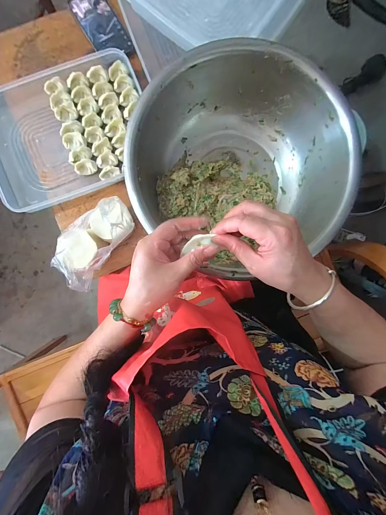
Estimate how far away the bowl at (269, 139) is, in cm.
43.2
